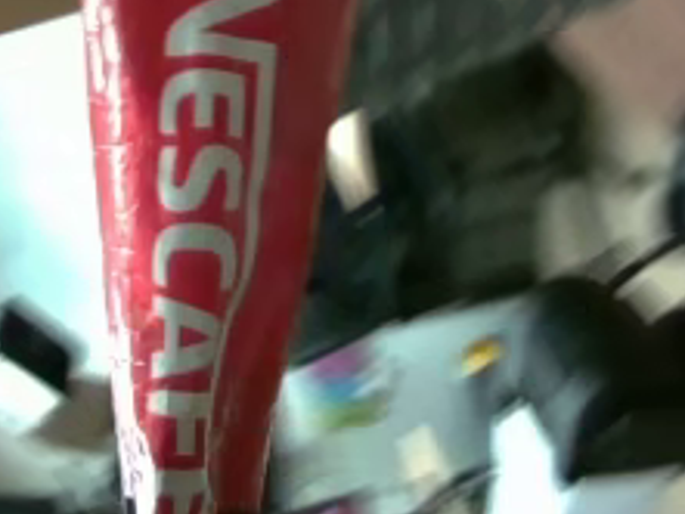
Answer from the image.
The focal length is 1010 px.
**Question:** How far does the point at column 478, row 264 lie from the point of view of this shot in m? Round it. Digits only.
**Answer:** 2.7

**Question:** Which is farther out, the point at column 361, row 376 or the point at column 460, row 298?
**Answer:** point at column 361, row 376

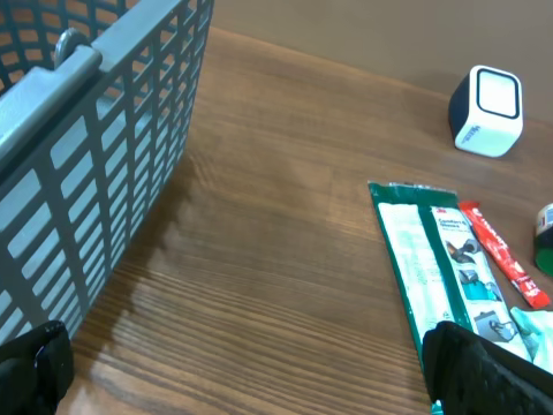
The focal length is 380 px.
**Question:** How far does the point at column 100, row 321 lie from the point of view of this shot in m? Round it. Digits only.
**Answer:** 0.3

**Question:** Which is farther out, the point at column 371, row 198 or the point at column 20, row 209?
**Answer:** point at column 371, row 198

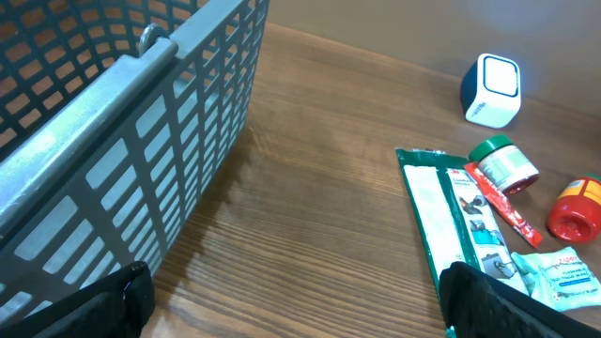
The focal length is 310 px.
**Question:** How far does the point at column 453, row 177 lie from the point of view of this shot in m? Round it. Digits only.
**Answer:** 0.5

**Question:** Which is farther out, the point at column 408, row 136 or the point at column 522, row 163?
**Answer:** point at column 408, row 136

